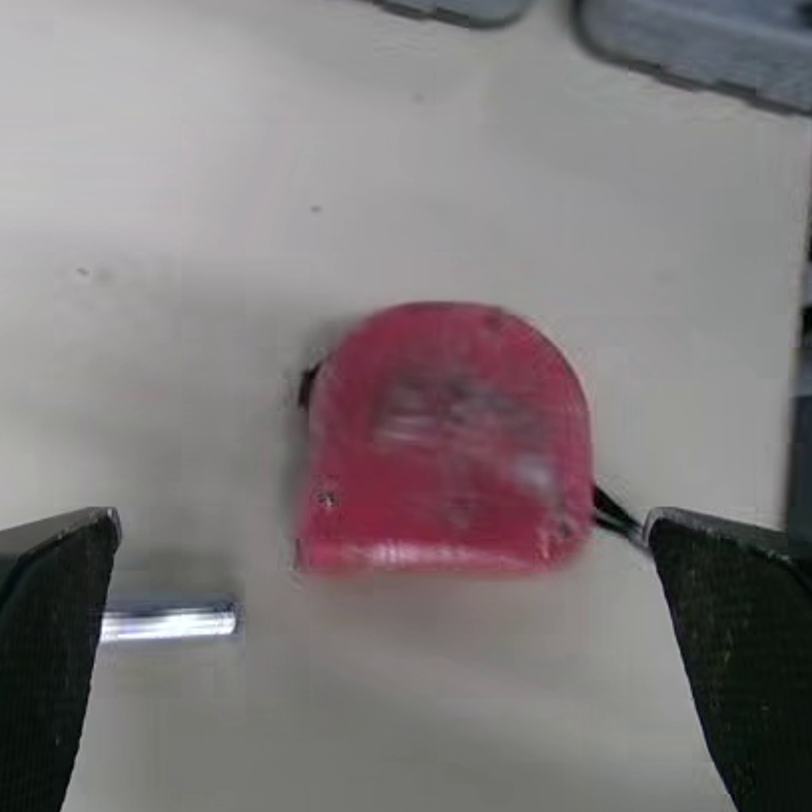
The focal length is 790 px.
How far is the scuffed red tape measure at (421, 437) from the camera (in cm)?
15.0
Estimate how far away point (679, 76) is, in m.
0.205
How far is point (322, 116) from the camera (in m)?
0.194
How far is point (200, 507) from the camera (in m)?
0.158
